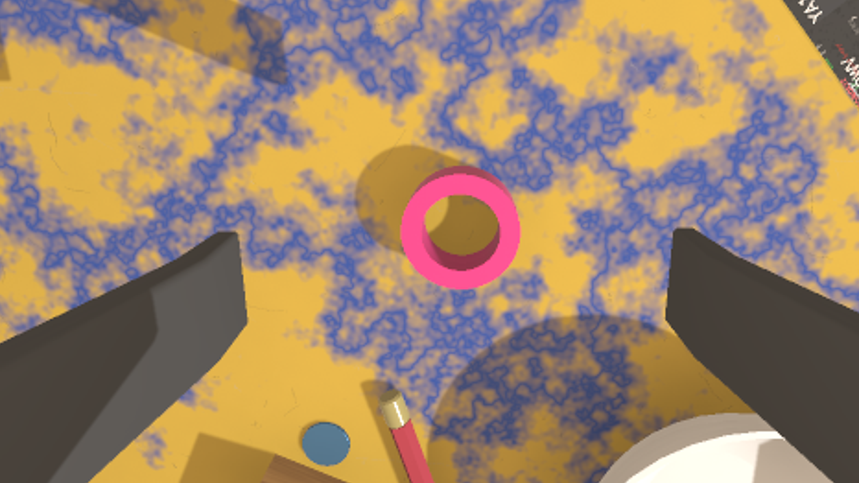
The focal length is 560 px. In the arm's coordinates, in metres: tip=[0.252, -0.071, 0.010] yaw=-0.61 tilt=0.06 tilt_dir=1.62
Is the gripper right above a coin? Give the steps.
Coin: at (325, 443)
Where the gripper would land: (464, 190)
Offset right in the picture ≈ -0.067 m
Offset up in the picture ≈ -0.126 m
Picture right, in the arm's axes = (cos(yaw), sin(yaw)) = (cos(-0.61), sin(-0.61)) = (0.820, -0.573)
Picture up, in the arm's axes = (-sin(yaw), cos(yaw)) = (0.573, 0.820)
Move = offset right * picture right + offset up * picture up = -0.067 * (0.820, -0.573) + (-0.126) * (0.573, 0.820) = (-0.127, -0.065) m
New position = tip + move = (0.252, -0.071) + (-0.127, -0.065) = (0.125, -0.136) m
Distance to move = sqrt((-0.127)^2 + (-0.065)^2) = 0.143 m
Lined up (within 0.02 m)? 0.143 >= 0.02, so no
